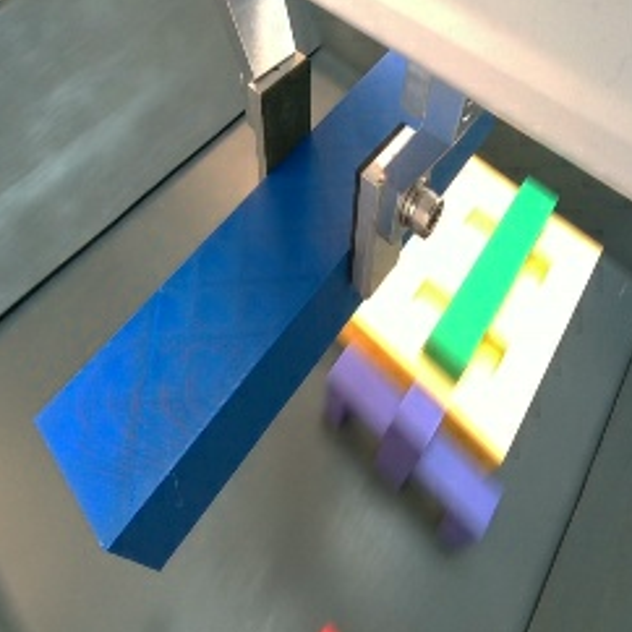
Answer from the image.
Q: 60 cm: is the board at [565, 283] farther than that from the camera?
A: no
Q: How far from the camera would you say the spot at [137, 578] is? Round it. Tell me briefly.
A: Depth: 35 cm.
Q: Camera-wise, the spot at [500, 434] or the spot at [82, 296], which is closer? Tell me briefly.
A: It looks like the spot at [500, 434] is nearer.
